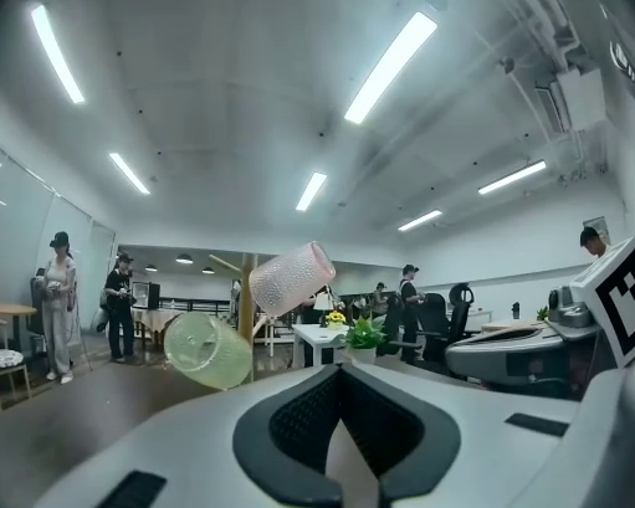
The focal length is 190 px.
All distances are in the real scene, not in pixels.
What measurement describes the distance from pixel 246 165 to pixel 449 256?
534.7 centimetres

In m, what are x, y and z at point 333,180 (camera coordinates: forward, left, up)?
(3.921, -0.329, 1.579)

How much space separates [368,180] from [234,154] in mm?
2604

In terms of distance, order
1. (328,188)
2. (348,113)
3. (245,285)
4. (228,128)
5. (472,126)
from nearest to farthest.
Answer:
(245,285)
(348,113)
(472,126)
(228,128)
(328,188)

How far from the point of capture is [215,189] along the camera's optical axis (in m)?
4.16

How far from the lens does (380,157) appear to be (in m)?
2.95

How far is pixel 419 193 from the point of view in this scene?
12.566 feet

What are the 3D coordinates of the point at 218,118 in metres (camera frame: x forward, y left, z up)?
(2.477, 1.562, 2.129)

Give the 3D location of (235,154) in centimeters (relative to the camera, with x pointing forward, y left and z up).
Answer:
(325.6, 154.8, 188.3)

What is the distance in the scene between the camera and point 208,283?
5.54 metres

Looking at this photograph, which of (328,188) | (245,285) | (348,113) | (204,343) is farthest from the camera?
(328,188)

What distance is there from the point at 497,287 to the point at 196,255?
8.05 metres

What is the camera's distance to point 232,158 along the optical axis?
3.33m

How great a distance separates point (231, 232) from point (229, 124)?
2354mm

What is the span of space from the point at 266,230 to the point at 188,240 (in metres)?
1.85

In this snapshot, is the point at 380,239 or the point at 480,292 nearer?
the point at 480,292

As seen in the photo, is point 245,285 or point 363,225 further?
point 363,225

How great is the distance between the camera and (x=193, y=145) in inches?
114.41

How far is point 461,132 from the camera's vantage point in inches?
85.68

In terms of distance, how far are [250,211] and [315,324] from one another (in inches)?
136.07

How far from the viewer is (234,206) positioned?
171.25 inches

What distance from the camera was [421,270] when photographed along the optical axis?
513.5 cm

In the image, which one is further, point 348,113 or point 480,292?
point 480,292
